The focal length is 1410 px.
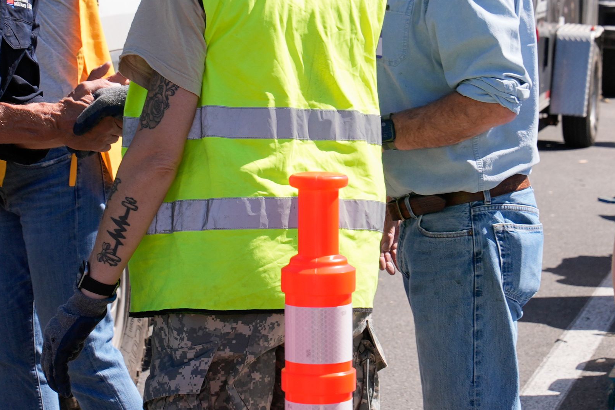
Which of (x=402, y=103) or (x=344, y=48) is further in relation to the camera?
(x=402, y=103)

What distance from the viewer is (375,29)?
290cm

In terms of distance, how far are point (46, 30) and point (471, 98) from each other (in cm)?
140

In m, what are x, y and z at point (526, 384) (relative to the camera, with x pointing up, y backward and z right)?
(-0.74, -5.91, 0.91)

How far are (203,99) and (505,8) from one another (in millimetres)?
916

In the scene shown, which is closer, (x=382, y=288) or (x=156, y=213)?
(x=156, y=213)

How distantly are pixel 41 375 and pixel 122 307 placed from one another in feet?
2.63

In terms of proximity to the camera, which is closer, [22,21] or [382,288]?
[22,21]

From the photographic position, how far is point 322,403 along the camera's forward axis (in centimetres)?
235

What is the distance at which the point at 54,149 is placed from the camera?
3991mm

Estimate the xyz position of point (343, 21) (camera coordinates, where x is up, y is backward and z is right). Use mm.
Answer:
(366, -2794, 72)

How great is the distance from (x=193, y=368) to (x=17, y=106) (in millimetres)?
786

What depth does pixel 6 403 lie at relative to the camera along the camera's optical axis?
4.22 metres

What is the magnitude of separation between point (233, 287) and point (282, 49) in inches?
18.1

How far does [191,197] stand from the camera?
2686 mm

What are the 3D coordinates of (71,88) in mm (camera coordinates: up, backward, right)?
(336, -4067, -685)

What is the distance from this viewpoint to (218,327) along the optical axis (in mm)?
2684

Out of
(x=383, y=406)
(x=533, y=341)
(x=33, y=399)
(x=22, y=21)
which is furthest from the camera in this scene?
(x=533, y=341)

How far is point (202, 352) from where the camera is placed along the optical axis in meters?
2.69

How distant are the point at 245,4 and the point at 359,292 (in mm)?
630

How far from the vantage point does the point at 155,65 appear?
2630 millimetres

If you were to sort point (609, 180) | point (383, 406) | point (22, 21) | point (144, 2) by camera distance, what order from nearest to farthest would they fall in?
point (144, 2), point (22, 21), point (383, 406), point (609, 180)

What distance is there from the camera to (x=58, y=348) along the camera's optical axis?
277 centimetres
